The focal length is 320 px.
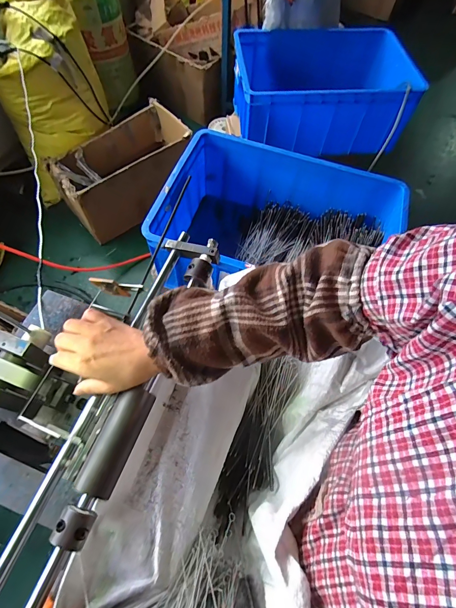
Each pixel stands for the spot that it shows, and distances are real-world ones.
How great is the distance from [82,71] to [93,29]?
0.992 ft

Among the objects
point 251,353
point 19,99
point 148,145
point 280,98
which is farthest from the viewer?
point 148,145

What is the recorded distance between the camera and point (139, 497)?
17.40 inches

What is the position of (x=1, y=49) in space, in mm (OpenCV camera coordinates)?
(-728, -817, 1039)

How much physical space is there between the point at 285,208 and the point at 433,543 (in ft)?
3.019

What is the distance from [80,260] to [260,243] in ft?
2.560

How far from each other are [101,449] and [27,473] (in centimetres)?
18.4

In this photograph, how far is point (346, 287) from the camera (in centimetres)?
33.7

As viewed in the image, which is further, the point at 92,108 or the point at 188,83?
the point at 188,83

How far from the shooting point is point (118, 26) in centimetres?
139.5

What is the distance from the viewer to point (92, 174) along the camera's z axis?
4.103ft

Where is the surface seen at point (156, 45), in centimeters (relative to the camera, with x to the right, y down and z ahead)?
(-33.9, -122.7, 153.4)

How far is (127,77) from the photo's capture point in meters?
1.552

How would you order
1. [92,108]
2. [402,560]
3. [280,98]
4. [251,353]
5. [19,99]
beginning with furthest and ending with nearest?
1. [92,108]
2. [19,99]
3. [280,98]
4. [251,353]
5. [402,560]

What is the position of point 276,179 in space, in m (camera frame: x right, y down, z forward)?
(0.144, -0.373, 0.971)

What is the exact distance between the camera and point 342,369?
0.517 m

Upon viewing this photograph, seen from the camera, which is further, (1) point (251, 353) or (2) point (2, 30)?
(2) point (2, 30)

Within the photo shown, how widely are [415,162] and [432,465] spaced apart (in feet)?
6.018

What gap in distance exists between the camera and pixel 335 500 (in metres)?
0.357

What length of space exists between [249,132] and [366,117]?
398 mm

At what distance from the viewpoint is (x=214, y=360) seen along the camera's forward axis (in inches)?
15.14

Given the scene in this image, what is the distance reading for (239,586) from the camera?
422 mm

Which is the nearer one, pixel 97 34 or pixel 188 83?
pixel 97 34
